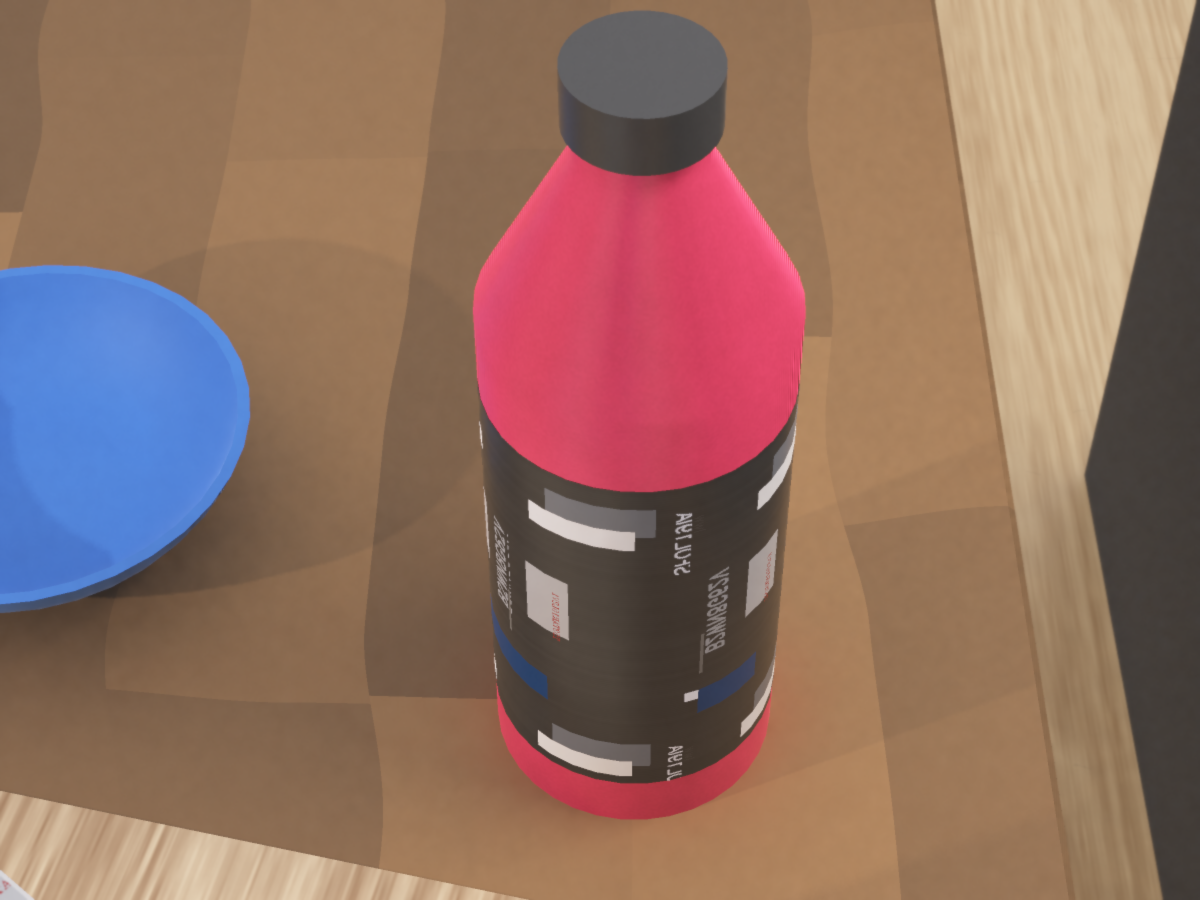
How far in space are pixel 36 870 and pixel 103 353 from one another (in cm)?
15.2

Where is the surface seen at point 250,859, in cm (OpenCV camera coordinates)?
(-7.9, 9.3, 51.9)

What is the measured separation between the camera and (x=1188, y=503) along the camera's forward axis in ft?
4.393

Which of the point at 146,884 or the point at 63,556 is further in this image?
the point at 63,556

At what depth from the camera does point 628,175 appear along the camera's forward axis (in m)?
0.405

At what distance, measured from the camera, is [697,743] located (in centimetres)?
50.8

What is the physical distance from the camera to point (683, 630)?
1.556 ft

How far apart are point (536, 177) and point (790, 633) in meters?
0.179

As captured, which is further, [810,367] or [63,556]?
[810,367]

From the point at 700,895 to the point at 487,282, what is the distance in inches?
6.14

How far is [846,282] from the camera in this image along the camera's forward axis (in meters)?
0.643

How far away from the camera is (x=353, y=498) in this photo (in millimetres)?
590

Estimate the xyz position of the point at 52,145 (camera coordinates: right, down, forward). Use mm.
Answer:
(-163, -91, 682)

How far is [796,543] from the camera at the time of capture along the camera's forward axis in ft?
1.902

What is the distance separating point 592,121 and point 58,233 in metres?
0.302

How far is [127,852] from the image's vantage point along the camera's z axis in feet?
1.706

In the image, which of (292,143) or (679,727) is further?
(292,143)
